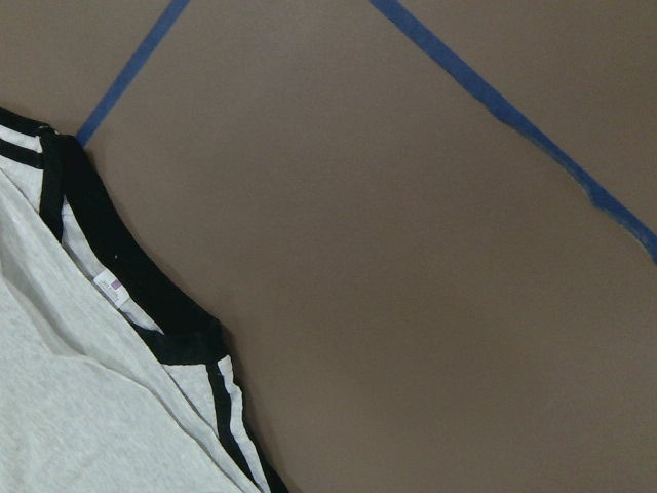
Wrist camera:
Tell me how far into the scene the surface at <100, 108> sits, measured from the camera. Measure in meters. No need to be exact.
It's about 0.31 m away.
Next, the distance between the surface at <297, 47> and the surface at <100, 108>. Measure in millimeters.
Around 139 mm.
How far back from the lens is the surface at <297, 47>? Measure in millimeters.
276 mm or so.
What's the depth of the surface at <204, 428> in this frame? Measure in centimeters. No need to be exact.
Looks like 30 cm.
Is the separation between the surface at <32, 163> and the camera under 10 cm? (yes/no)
no
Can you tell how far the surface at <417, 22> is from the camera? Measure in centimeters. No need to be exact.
Roughly 26 cm from the viewpoint.
